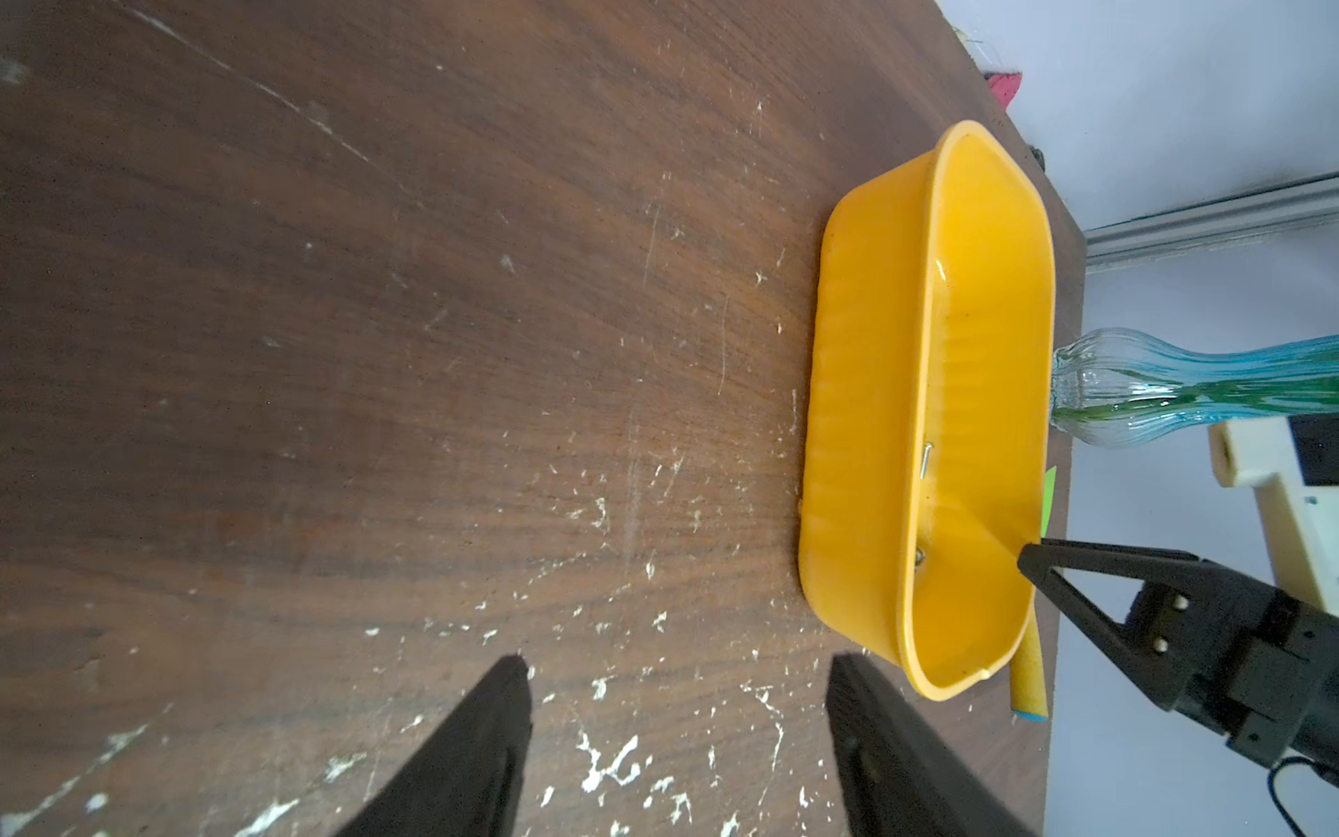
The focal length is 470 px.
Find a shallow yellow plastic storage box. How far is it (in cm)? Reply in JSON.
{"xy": [969, 423], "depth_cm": 30.9}
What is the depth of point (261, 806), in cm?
11.8
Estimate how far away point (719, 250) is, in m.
0.208
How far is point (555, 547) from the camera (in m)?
0.164
